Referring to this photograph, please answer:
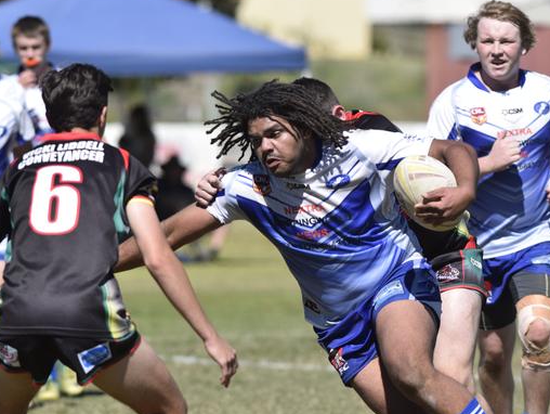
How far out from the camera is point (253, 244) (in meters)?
47.1

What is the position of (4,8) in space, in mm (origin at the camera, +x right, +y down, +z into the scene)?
(-3576, -2630, 39329)

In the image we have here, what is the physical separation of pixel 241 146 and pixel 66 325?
2.07 meters

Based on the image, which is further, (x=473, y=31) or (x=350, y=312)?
(x=473, y=31)

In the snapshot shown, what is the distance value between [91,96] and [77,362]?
1049 millimetres

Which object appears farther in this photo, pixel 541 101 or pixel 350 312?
pixel 541 101

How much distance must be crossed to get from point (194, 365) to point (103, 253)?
39.4ft

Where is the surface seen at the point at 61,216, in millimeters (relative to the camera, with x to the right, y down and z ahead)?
(-753, 32, 10457)

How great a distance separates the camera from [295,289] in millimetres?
33781

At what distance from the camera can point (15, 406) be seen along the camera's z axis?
11063mm

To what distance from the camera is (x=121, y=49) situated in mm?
38056

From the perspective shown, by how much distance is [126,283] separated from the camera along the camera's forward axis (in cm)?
3643

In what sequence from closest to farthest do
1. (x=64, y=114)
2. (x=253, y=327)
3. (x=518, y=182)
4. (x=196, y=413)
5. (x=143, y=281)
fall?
(x=64, y=114) < (x=518, y=182) < (x=196, y=413) < (x=253, y=327) < (x=143, y=281)

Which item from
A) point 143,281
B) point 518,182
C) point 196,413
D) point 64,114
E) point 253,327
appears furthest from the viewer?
point 143,281

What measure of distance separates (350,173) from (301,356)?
1198cm

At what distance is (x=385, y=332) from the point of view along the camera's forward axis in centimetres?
1138

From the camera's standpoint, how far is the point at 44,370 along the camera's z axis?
1070cm

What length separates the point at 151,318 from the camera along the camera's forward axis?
28.8 meters

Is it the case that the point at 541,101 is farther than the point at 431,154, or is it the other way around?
the point at 541,101

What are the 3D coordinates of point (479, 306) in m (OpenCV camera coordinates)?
(0.90, 0.44, 13.11)

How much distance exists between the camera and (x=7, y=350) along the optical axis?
10.6 meters

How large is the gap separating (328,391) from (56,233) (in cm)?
958

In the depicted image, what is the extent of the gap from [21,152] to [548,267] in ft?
11.1
